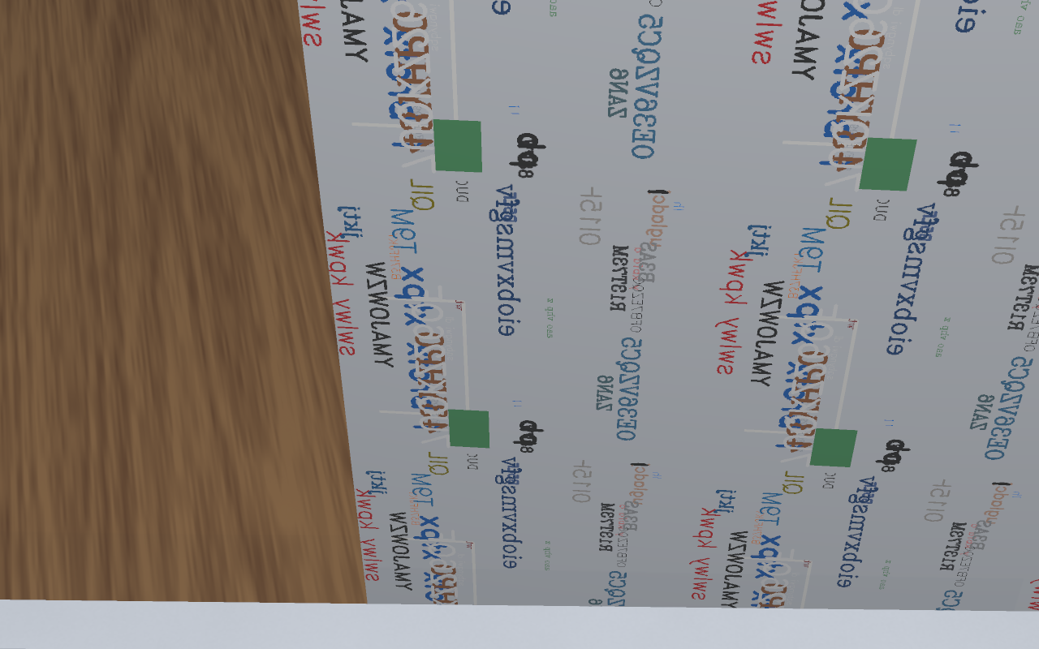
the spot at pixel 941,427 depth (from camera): 39.6 centimeters.
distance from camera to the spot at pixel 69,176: 72.1 centimeters.
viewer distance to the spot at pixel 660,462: 41.2 centimeters.
